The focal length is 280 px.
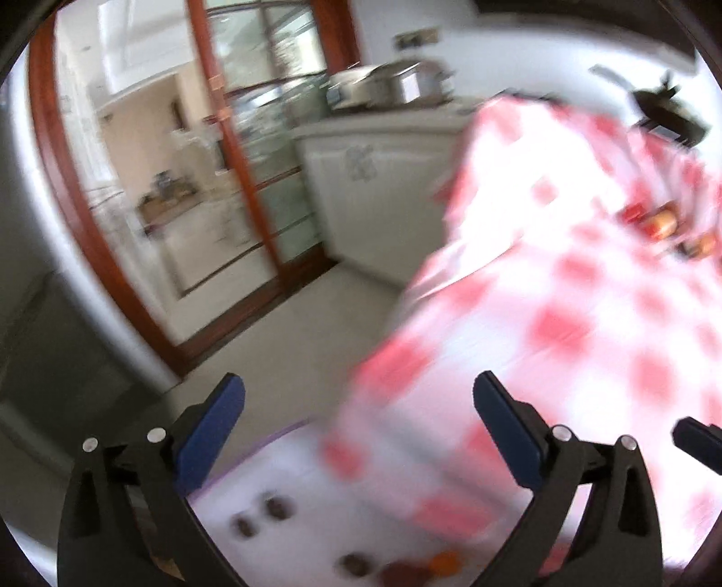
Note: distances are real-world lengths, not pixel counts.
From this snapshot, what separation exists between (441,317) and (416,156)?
67.0 cm

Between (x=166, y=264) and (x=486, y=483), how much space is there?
2.901 m

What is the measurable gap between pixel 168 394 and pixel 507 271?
146.8 cm

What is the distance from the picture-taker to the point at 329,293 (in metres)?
1.432

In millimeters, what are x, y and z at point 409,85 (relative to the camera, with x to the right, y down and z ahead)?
(167, -722, 760)

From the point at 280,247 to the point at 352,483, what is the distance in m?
1.399

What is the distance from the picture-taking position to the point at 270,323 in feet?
4.402

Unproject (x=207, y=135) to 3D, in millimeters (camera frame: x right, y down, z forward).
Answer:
(-1131, -1167, 1587)

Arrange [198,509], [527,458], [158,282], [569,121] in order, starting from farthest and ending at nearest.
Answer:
[158,282] → [569,121] → [198,509] → [527,458]

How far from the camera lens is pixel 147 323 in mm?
1006

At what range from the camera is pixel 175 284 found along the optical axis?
1.894 metres

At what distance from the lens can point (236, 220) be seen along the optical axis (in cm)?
216.5

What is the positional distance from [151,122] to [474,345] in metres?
3.872

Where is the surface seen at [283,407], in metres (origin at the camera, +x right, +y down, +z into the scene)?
(-0.295, 0.431, 0.969)

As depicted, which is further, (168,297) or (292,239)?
(168,297)

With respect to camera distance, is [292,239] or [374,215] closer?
[374,215]

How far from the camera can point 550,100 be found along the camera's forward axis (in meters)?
0.490

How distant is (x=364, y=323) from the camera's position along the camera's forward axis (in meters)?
1.222

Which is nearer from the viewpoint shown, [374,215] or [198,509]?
[198,509]

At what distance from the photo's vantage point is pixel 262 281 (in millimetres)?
1629

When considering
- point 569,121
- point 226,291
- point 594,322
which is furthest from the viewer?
point 226,291

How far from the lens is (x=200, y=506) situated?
0.234m

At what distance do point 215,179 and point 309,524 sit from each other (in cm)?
229.2
